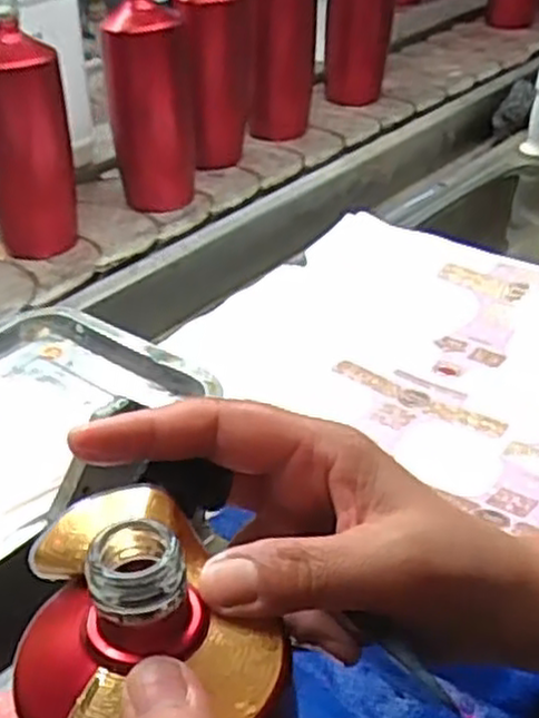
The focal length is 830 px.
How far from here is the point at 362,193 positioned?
97.9 centimetres

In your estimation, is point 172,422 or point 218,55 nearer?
point 172,422

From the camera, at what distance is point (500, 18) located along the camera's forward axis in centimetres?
151.5

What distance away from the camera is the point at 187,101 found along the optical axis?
90.9 centimetres

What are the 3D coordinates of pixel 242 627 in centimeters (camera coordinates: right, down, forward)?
(-0.8, 7.5, 22.2)

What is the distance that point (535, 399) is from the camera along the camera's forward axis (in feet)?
1.974

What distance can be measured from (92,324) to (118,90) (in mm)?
333

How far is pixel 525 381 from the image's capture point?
62.0 cm

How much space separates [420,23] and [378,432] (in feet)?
3.382

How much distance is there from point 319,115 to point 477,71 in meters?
0.301

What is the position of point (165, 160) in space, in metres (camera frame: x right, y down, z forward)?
(-0.114, -0.208, 0.927)

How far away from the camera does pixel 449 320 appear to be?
2.256 ft

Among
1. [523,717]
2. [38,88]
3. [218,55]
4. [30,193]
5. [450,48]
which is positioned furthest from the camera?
[450,48]

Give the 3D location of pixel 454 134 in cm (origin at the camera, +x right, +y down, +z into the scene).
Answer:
(22.6, -27.0, 109.0)

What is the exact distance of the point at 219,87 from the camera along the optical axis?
95.5 centimetres

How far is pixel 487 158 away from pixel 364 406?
543 mm

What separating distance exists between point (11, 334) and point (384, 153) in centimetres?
52.7

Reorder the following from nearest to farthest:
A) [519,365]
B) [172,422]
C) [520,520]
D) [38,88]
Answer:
[172,422] → [520,520] → [519,365] → [38,88]

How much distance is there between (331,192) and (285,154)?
0.326ft

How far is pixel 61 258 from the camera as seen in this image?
78.5cm

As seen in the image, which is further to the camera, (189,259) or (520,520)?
(189,259)

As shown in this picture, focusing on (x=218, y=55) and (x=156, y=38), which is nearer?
(x=156, y=38)

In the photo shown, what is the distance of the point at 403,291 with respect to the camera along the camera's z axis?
72.1cm
